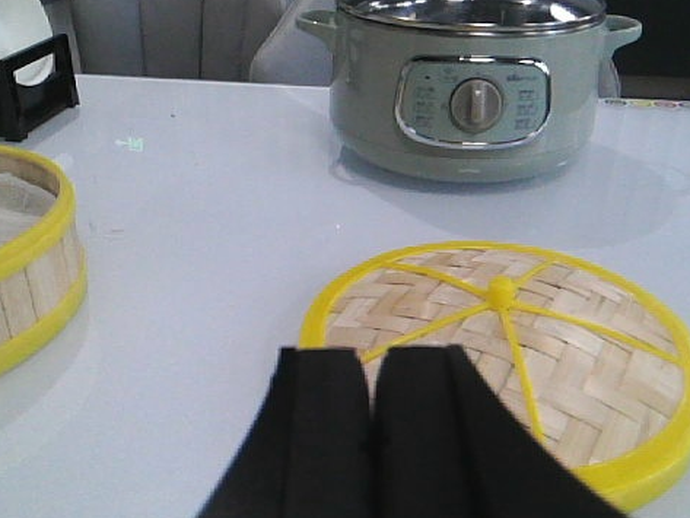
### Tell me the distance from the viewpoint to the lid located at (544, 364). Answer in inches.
14.0 in

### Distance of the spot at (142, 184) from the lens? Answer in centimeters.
62.0 cm

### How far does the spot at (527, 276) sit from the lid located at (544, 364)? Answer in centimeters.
7.9 cm

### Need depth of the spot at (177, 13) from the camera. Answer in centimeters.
149.9 cm

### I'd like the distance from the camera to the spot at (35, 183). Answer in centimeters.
50.1 cm

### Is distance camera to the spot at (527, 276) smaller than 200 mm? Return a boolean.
false

